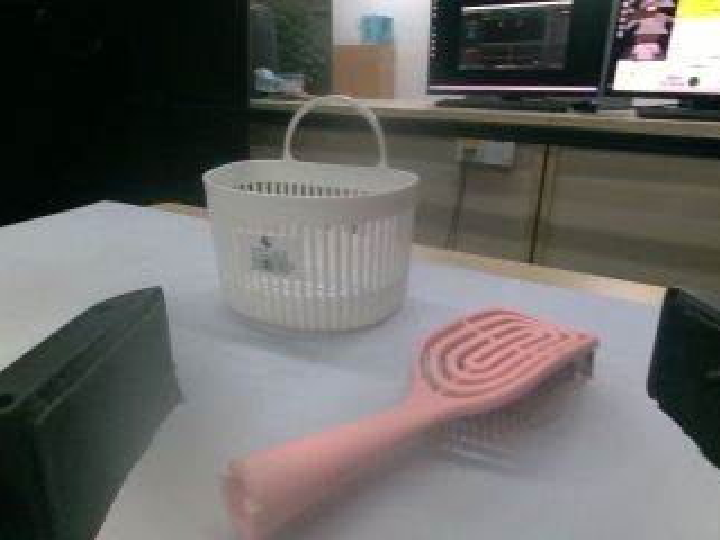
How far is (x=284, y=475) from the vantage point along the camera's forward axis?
7.18 inches

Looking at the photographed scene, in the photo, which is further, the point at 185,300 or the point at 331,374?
the point at 185,300

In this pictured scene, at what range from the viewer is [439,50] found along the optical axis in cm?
176.0

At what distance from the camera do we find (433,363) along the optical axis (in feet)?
0.85

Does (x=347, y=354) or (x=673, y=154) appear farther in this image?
(x=673, y=154)

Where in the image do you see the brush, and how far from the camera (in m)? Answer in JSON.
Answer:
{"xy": [428, 424], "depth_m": 0.225}

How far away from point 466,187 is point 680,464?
4.415 feet

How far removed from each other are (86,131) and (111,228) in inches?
44.54

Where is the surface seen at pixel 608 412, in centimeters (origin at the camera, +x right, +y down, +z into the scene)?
(13.5, 7.7, 26.2)

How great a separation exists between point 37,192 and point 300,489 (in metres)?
1.50

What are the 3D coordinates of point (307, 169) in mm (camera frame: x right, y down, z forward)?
(-44, -84, 412)

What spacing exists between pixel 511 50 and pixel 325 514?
1751mm

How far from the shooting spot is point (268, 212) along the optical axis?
0.31 meters

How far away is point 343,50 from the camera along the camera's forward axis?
9.753 ft

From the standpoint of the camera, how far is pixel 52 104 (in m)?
1.40

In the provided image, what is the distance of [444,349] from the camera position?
10.58 inches

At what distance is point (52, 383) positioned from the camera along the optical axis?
60 millimetres

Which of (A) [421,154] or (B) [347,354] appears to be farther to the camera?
(A) [421,154]
